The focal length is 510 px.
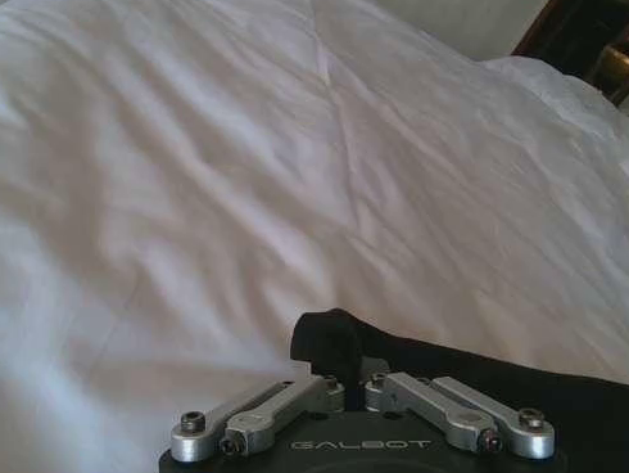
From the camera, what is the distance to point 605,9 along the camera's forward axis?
3192 mm

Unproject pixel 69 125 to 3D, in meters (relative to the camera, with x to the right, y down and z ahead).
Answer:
(-0.144, -0.066, 0.301)

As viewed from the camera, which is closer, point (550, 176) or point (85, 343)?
point (85, 343)

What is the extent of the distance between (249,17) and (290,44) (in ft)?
0.25

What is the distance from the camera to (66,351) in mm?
187

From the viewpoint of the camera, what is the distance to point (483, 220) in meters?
0.50

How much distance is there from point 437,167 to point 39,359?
1.474ft

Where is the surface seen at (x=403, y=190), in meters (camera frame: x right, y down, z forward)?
(0.077, -0.039, 0.435)

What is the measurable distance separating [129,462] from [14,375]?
0.161 ft

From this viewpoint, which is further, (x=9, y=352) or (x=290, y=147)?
(x=290, y=147)

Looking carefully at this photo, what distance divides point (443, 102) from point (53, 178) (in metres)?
0.66

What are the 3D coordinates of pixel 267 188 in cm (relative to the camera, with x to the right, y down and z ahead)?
(-3.2, -3.3, 34.8)

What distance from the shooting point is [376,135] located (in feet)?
1.65

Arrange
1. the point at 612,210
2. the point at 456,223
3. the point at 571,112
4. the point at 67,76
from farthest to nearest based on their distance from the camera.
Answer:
1. the point at 571,112
2. the point at 612,210
3. the point at 456,223
4. the point at 67,76

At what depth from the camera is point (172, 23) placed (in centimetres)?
51.5

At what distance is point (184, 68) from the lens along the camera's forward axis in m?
0.44

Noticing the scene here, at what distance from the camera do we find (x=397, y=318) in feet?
0.94

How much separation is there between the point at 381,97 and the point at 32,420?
56.3 cm

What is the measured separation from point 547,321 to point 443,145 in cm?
28.1

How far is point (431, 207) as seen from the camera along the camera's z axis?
0.45 meters

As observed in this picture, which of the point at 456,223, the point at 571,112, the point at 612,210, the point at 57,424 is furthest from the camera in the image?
the point at 571,112

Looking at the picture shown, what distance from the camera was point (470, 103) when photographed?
34.87 inches
